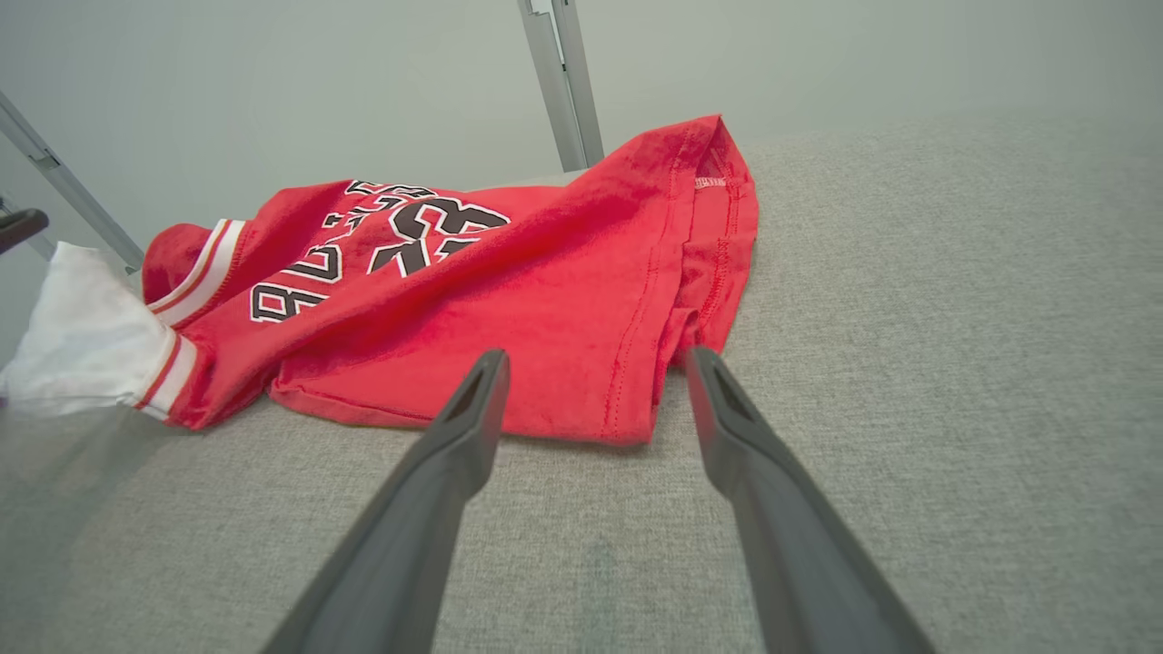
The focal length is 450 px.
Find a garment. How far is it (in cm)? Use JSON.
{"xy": [332, 302], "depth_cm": 24.4}
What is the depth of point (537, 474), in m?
0.17
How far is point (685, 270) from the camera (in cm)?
22.7
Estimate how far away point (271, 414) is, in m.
0.23
